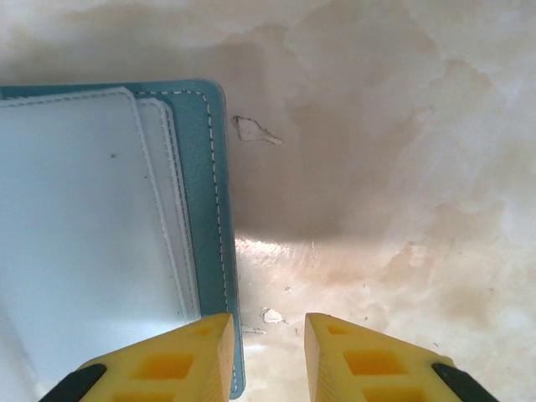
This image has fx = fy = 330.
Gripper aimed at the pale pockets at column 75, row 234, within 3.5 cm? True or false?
False
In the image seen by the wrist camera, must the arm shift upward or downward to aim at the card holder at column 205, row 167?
Up
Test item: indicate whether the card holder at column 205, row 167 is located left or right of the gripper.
Left
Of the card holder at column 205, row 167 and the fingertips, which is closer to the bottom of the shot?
The fingertips
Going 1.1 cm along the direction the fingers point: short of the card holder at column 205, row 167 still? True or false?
True
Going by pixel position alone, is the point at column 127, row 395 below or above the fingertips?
Below
